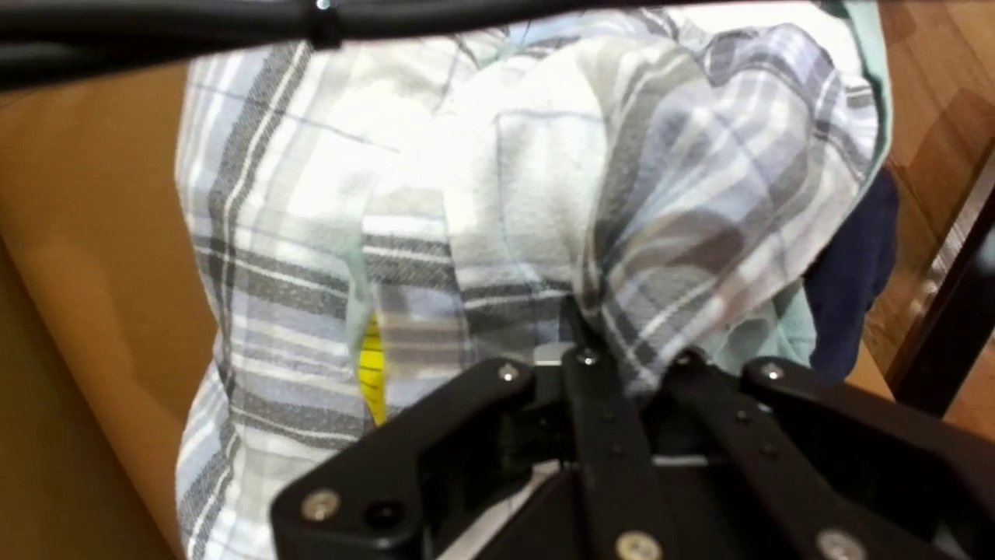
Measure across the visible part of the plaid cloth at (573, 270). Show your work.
True span ≈ 19.4 cm
Edges: (212, 308), (823, 245)
Span in the image = √((823 − 212)² + (308 − 245)²) = 614 px
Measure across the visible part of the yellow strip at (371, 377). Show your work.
True span ≈ 2.9 cm
Edges: (369, 324), (373, 418)
Span in the image = √((373 − 369)² + (418 − 324)²) = 94 px
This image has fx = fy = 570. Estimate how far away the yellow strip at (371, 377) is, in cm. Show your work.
Distance from the camera = focal length × true span / span in the image = 570 × 2.9 / 94 = 17.6 cm
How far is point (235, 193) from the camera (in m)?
0.198
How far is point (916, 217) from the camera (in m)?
0.894
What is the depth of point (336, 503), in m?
0.085
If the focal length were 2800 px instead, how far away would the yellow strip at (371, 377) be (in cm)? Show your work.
Distance from the camera = focal length × true span / span in the image = 2800 × 2.9 / 94 = 86.4 cm
